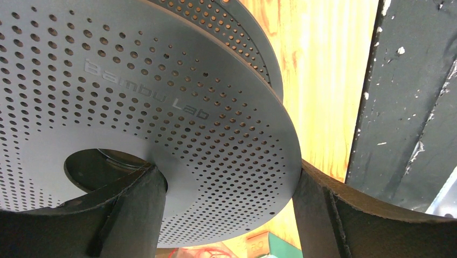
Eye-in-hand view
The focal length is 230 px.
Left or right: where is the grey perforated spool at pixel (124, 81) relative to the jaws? left
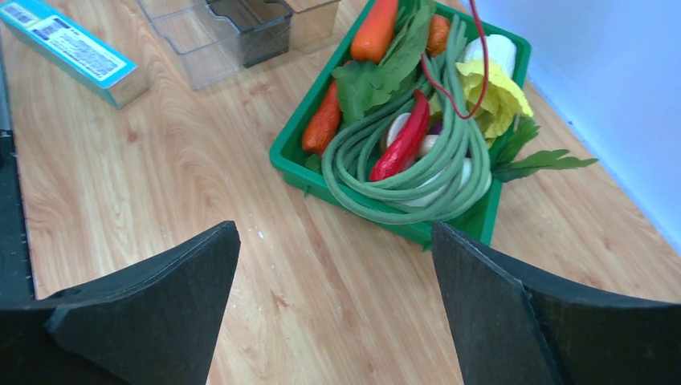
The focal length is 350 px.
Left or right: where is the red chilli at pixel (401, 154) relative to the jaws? right
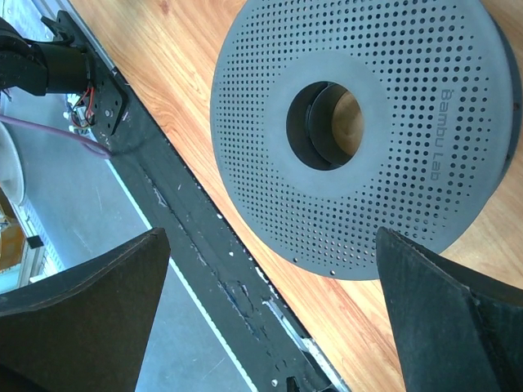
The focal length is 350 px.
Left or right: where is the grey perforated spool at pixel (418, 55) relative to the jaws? right
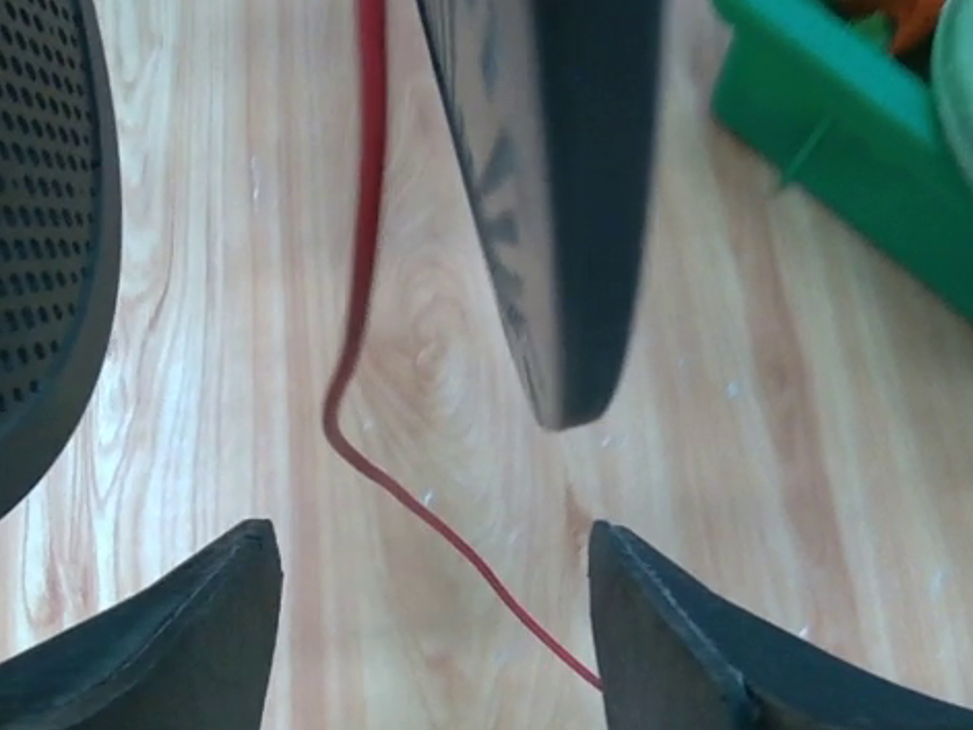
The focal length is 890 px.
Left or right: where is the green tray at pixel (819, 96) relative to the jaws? right
